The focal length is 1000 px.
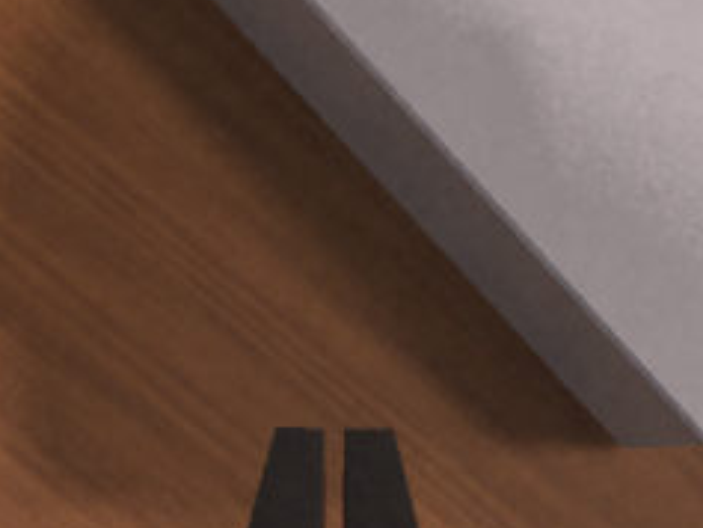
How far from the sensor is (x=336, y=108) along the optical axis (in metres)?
0.173

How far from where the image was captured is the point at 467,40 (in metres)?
0.163

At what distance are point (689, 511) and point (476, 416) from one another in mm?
46

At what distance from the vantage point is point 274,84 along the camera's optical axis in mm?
180

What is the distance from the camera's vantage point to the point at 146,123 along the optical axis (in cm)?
17.2

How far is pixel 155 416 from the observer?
0.162 metres

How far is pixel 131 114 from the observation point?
171 millimetres

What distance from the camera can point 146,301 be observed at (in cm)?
16.5

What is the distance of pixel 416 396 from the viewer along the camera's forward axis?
17.6 centimetres

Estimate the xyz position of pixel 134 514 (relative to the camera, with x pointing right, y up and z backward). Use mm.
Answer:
(-35, -41, -157)

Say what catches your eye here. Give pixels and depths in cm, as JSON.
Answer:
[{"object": "box", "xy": [624, 43], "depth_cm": 17.1}]

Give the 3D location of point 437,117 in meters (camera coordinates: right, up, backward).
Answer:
(0.013, 0.022, -0.158)
